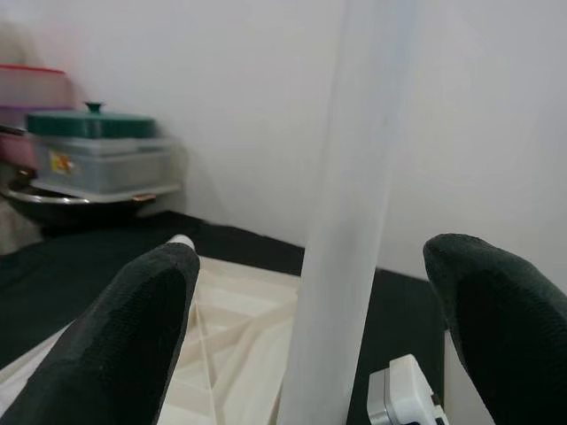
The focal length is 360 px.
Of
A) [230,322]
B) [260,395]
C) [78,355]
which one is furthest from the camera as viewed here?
[230,322]

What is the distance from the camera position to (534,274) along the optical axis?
0.071m

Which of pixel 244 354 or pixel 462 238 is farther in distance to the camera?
pixel 244 354

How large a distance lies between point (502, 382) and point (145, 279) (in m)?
0.074

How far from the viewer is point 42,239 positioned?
838 millimetres

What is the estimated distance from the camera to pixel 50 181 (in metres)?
0.865

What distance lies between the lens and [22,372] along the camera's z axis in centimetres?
42.1

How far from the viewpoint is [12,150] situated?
2.892 feet

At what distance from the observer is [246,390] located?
0.392 meters

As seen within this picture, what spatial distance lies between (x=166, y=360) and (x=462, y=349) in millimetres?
67

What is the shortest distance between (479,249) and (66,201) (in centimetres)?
89.9

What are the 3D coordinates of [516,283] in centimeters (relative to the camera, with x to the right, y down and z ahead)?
(4.3, 1.4, 6.9)

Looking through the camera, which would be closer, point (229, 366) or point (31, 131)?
point (229, 366)

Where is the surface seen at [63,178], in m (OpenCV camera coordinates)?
(-0.541, -0.080, 0.845)

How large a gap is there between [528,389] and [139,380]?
0.231 feet

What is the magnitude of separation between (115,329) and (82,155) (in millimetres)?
886

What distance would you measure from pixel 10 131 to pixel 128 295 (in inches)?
39.67

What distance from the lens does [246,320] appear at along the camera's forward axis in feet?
1.744

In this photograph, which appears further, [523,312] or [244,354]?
[244,354]

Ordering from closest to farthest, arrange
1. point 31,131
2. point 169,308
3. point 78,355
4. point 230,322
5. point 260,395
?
1. point 78,355
2. point 169,308
3. point 260,395
4. point 230,322
5. point 31,131

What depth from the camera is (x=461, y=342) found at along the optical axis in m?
0.084

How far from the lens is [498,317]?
7.1cm

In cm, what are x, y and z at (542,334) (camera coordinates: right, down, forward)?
(4.3, 2.1, 6.3)
